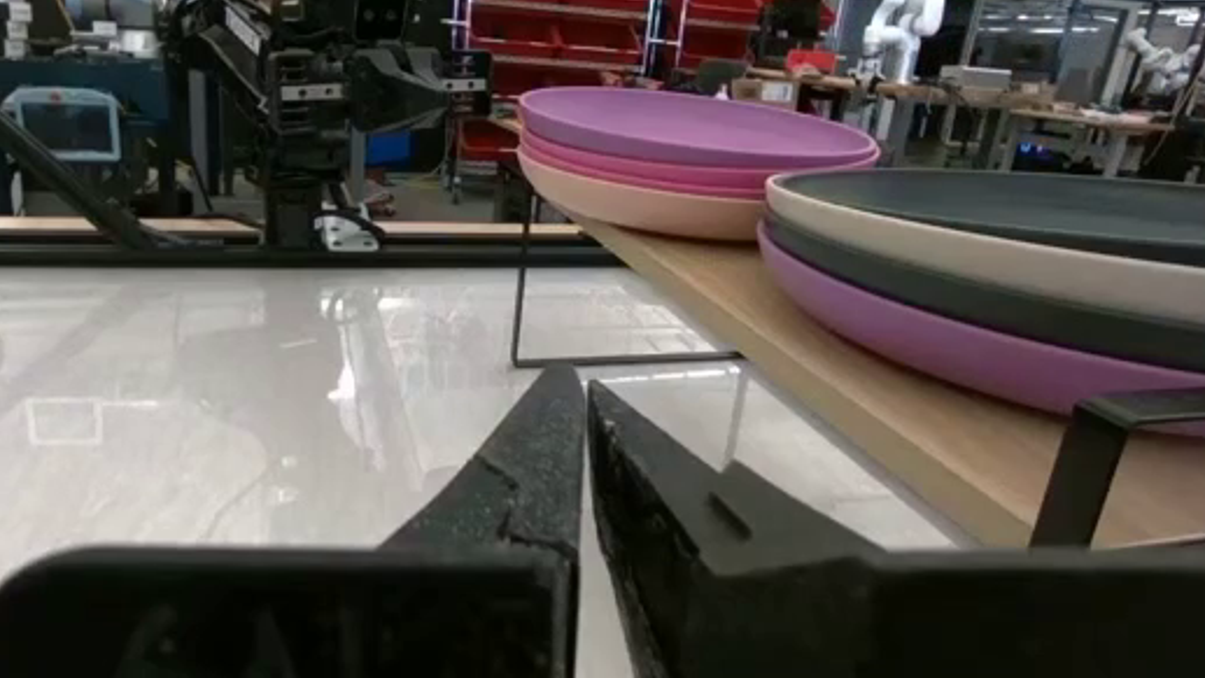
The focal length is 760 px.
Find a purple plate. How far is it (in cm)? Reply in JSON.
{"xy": [672, 115], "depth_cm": 46.3}
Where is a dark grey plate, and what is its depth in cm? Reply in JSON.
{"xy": [1171, 343], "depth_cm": 16.1}
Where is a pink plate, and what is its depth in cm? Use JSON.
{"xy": [719, 220], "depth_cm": 33.0}
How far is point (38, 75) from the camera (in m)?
2.393
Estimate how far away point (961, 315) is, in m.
0.188
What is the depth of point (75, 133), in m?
2.419
